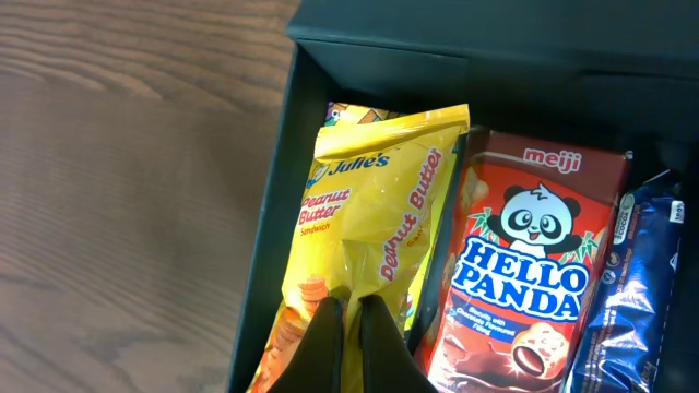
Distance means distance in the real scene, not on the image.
Pixel (186, 52) lies at a distance from pixel (300, 168) of about 17 centimeters.
Pixel (245, 138) lies at a distance from pixel (678, 258) of about 26 centimeters.
Pixel (675, 355) lies at a distance from pixel (608, 365) of about 3 centimeters.
Measured from the camera, the closer of pixel (186, 52) and pixel (678, 258) is pixel (678, 258).
Depth comparison of pixel (245, 138) and pixel (300, 168): the farther is pixel (245, 138).
Pixel (675, 355) lies at roughly 16 centimeters from the camera.
The camera's distance to pixel (608, 365) comes out to 17 centimeters.
From where the picture was taken, pixel (339, 119) is about 19 centimeters away.
